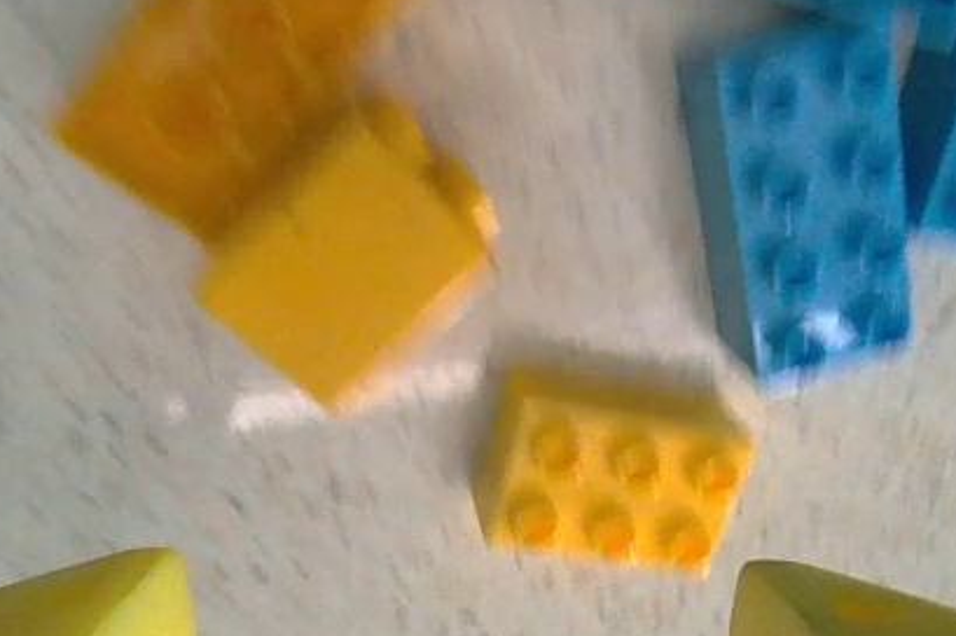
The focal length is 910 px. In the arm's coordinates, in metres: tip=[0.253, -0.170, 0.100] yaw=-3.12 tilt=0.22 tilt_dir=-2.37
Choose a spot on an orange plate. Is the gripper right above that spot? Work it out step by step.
Orange plate: at (248, 15)
Going straight down, the gripper lands at: (406, 368)
Error right in the image: about -0.021 m
Error up in the image: about 0.054 m
Image right, in the arm's axes = (cos(yaw), sin(yaw)) = (cos(-3.12), sin(-3.12)) = (-1.000, -0.022)
Image up, in the arm's axes = (-sin(yaw), cos(yaw)) = (0.022, -1.000)
Move = error right * image right + error up * image up = -0.021 * (-1.000, -0.022) + 0.054 * (0.022, -1.000) = (0.022, -0.054) m
New position = tip + move = (0.253, -0.170) + (0.022, -0.054) = (0.275, -0.224) m
Length of the move = sqrt(0.022^2 + (-0.054)^2) = 0.058 m
Lined up (within 0.02 m)? 0.058 >= 0.02, so no
